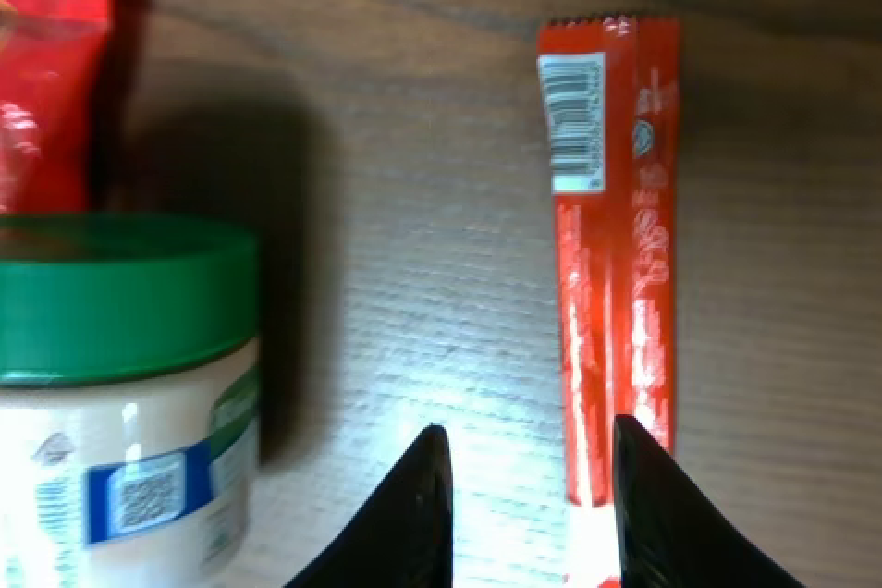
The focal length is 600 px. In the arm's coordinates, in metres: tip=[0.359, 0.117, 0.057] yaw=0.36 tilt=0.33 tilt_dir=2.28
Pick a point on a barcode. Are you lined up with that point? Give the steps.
Barcode: at (568, 71)
Going straight down, the gripper lands at: (545, 351)
Offset right in the picture ≈ 0.006 m
Offset up in the picture ≈ 0.073 m
Picture right, in the arm's axes = (cos(yaw), sin(yaw)) = (cos(0.36), sin(0.36)) = (0.936, 0.352)
Picture up, in the arm's axes = (-sin(yaw), cos(yaw)) = (-0.352, 0.936)
Move = offset right · picture right + offset up · picture up = 0.006 · (0.936, 0.352) + 0.073 · (-0.352, 0.936) = (-0.020, 0.070) m
Goal = tip + move = (0.359, 0.117) + (-0.020, 0.070) = (0.339, 0.187) m
Distance to move = √((-0.020)² + 0.070²) = 0.073 m
Lined up (within 0.02 m)? 0.073 ≥ 0.02, so no
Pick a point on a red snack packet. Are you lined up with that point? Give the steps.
Red snack packet: at (609, 54)
Going straight down, the gripper lands at: (545, 351)
Offset right in the picture ≈ 0.016 m
Offset up in the picture ≈ 0.076 m
Picture right, in the arm's axes = (cos(yaw), sin(yaw)) = (cos(0.36), sin(0.36)) = (0.936, 0.352)
Picture up, in the arm's axes = (-sin(yaw), cos(yaw)) = (-0.352, 0.936)
Move = offset right · picture right + offset up · picture up = 0.016 · (0.936, 0.352) + 0.076 · (-0.352, 0.936) = (-0.012, 0.077) m
Goal = tip + move = (0.359, 0.117) + (-0.012, 0.077) = (0.347, 0.194) m
Distance to move = √((-0.012)² + 0.077²) = 0.078 m
Lined up (within 0.02 m)? 0.078 ≥ 0.02, so no
